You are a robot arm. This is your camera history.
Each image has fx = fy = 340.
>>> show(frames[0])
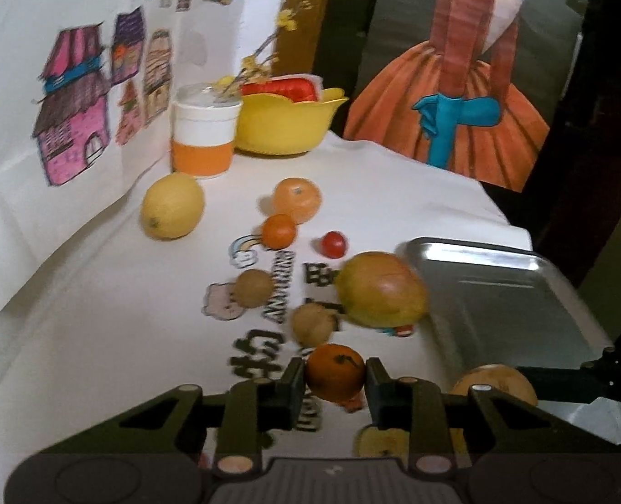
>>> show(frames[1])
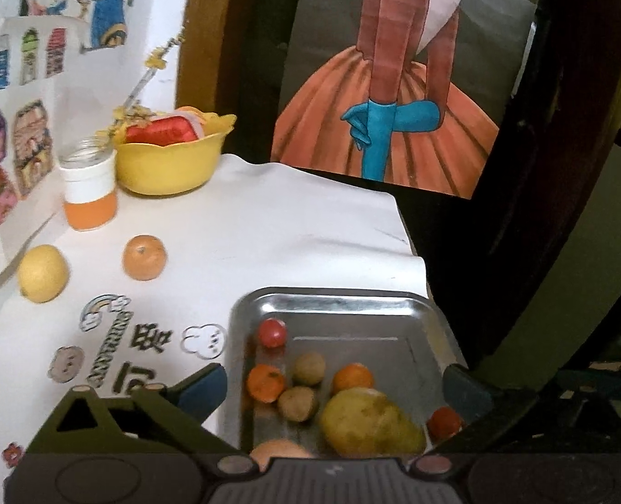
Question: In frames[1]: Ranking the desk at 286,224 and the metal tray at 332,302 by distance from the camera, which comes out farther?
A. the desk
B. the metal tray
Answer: A.

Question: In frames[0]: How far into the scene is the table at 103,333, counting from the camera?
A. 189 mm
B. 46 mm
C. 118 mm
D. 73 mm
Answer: A.

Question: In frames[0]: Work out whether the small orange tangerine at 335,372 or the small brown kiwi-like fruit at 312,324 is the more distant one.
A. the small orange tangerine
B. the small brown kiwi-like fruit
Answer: B.

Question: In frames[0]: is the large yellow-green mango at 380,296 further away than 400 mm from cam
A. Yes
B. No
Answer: B.

